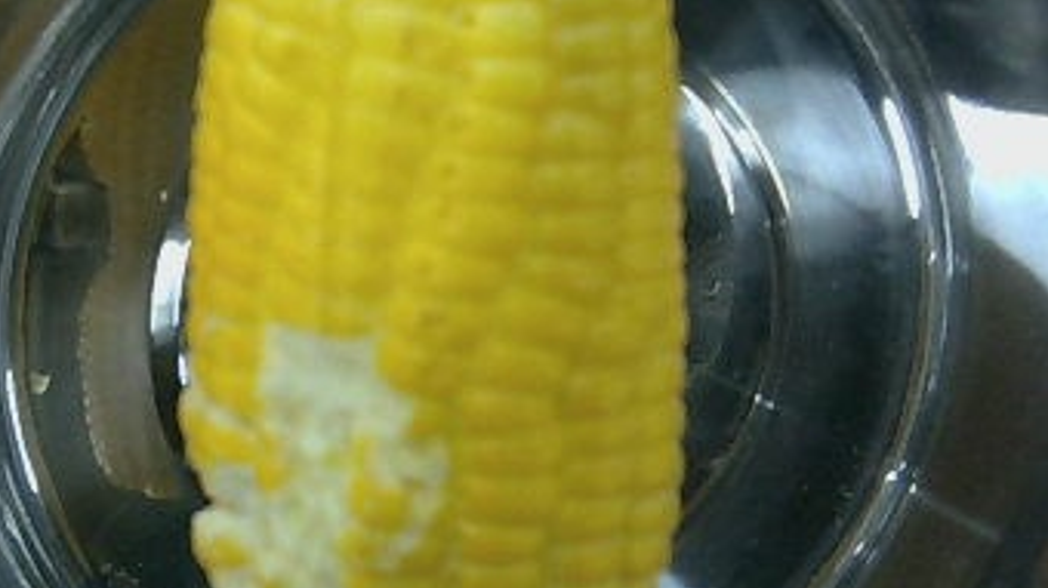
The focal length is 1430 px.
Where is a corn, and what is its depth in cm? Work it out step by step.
Location: (433, 401)
Edge pixels: (192, 187), (678, 200)
Size in pixels = sqrt((678 - 192)^2 + (200 - 187)^2) = 486 px
True size ≈ 4.3 cm
Depth = focal length * true size / size in pixels = 1430 * 4.3 / 486 = 12.7 cm
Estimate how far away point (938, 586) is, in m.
0.284
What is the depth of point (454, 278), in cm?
11.7
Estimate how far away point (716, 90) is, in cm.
29.6
